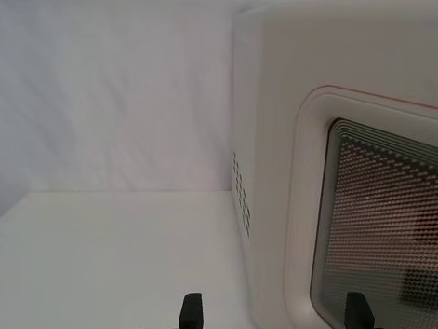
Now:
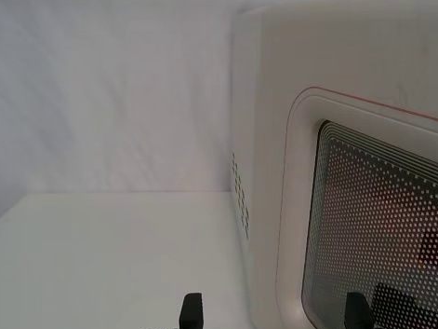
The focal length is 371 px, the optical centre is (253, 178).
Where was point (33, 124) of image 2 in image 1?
[33, 123]
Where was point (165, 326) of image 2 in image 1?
[165, 326]
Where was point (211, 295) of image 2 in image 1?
[212, 295]
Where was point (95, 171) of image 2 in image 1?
[95, 171]
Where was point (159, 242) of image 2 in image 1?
[160, 241]
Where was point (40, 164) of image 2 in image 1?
[41, 163]
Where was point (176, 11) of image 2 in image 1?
[177, 10]
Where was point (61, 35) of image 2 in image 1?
[62, 34]
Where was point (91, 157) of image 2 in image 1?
[92, 157]
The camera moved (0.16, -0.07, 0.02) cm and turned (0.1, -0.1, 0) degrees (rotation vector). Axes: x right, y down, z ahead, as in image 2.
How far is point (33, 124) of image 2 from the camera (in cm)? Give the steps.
Same point in image 1: (33, 123)
Lens distortion: small
Without the rotation = (33, 123) rotated by (-0.1, 0.1, 0) degrees = (34, 124)
Parallax in x = 34 - 33 = 1 px, too small to triangulate
Depth by eye ≈ 51.4 cm
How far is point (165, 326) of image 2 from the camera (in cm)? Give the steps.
Same point in image 1: (165, 326)
Lens distortion: small
Without the rotation = (165, 326) rotated by (-0.1, 0.1, 0) degrees = (166, 327)
Parallax in x = 166 - 165 = 1 px, too small to triangulate
Depth by eye ≈ 33.0 cm
